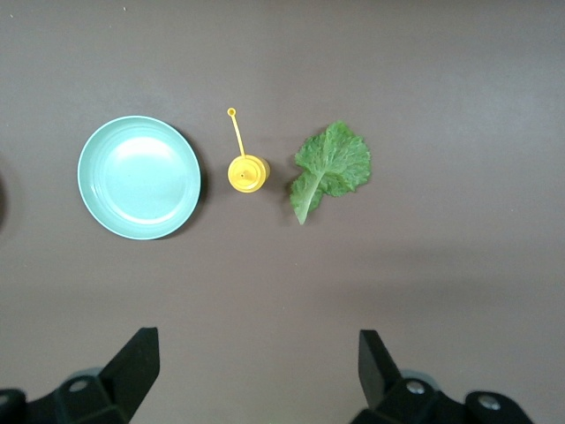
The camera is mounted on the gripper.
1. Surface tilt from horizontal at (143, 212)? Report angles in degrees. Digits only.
3
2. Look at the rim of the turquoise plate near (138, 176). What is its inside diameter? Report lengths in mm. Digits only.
187
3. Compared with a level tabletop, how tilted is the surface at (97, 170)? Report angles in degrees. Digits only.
24
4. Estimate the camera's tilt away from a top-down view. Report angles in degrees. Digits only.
8
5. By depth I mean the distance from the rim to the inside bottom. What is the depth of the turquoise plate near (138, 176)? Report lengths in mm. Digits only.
21
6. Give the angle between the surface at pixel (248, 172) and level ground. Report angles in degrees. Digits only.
8
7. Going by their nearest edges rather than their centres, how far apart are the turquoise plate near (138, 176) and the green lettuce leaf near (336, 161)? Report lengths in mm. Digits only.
145
